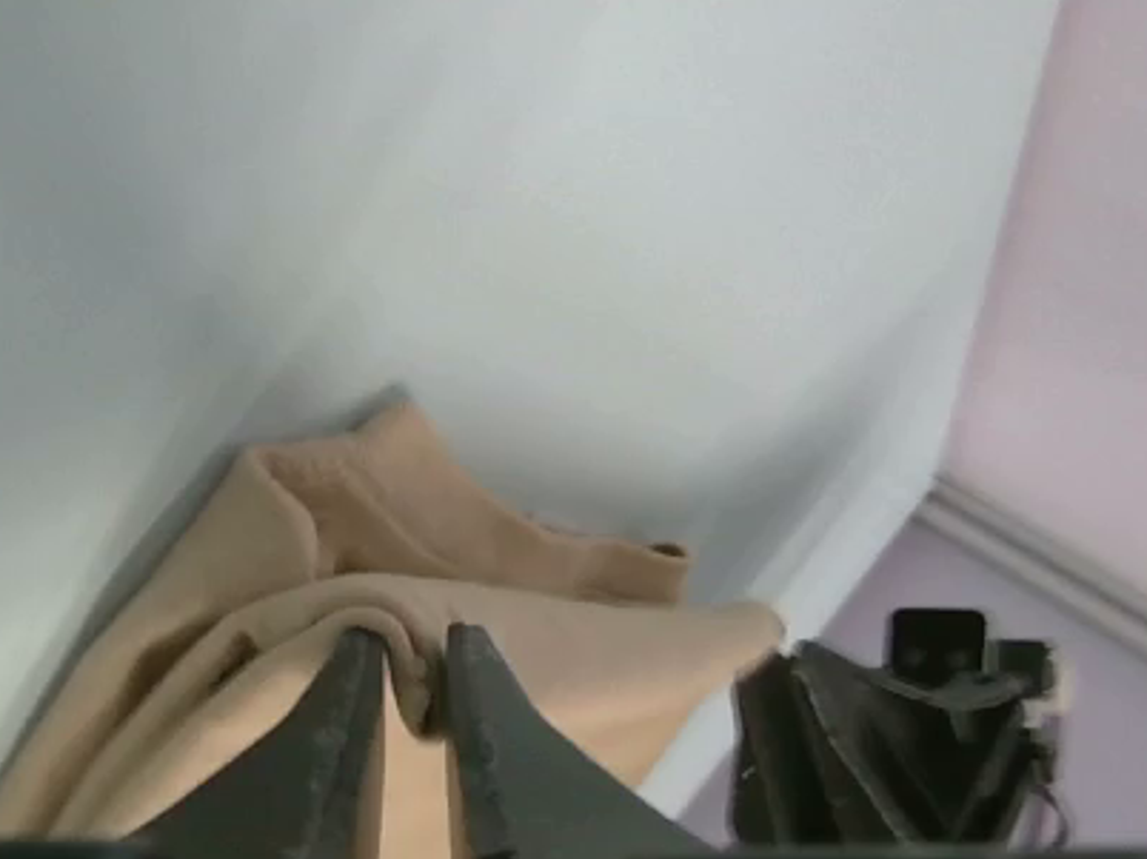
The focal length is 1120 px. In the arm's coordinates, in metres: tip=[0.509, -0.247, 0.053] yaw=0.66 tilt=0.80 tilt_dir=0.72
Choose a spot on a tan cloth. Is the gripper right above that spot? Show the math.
Tan cloth: at (329, 537)
Where the gripper would land: (221, 507)
Offset right in the picture ≈ 0.018 m
Offset up in the picture ≈ -0.019 m
Picture right, in the arm's axes = (cos(yaw), sin(yaw)) = (cos(0.66), sin(0.66)) = (0.790, 0.613)
Picture up, in the arm's axes = (-sin(yaw), cos(yaw)) = (-0.613, 0.790)
Move = offset right × picture right + offset up × picture up = 0.018 × (0.790, 0.613) + (-0.019) × (-0.613, 0.790) = (0.026, -0.004) m
Goal = tip + move = (0.509, -0.247) + (0.026, -0.004) = (0.535, -0.251) m
Length of the move = √(0.026² + (-0.004)²) = 0.026 m
Lined up (within 0.02 m)? 0.026 ≥ 0.02, so no
